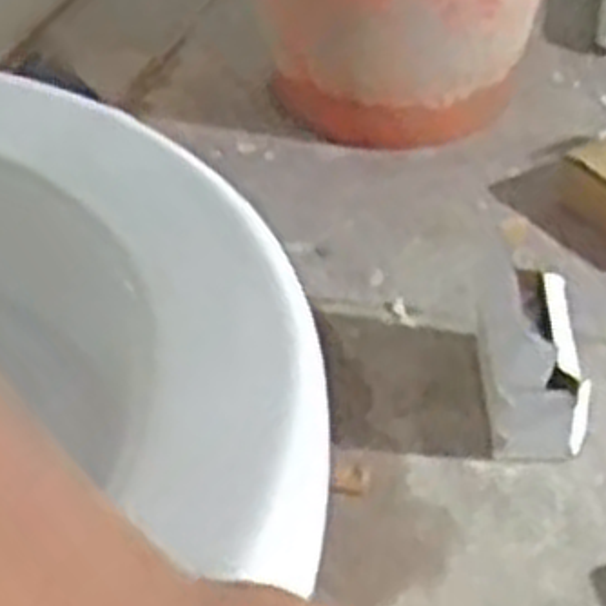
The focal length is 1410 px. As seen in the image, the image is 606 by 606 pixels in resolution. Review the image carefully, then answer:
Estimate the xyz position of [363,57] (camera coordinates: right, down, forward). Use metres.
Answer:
(0.045, -0.183, 1.064)

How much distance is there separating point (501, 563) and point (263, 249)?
0.443m

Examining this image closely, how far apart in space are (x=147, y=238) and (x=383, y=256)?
631mm

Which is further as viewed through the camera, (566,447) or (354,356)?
(354,356)

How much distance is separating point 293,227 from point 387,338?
0.146m

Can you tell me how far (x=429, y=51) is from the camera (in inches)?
41.02

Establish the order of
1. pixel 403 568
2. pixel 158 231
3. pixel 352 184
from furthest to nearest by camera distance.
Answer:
pixel 352 184, pixel 403 568, pixel 158 231

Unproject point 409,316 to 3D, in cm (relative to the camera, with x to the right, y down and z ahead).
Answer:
(7.1, 0.9, 96.0)

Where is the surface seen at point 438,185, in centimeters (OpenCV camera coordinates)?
(10.2, -8.8, 108.1)

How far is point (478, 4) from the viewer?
3.405 feet

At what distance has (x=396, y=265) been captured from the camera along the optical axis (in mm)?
1016

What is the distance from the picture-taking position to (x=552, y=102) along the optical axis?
3.756ft

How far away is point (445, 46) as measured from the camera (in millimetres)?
1048

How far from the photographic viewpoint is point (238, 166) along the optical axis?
3.666 feet

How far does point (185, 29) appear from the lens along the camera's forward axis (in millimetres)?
1342

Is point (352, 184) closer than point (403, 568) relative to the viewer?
No

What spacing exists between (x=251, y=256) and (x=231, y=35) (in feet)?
3.080

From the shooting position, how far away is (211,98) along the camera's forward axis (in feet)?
4.397

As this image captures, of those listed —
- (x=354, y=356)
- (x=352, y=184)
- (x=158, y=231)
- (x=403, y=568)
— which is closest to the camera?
(x=158, y=231)

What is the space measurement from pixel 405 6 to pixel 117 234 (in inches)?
25.45

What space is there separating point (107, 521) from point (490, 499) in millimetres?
651

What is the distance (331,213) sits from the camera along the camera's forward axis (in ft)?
3.433
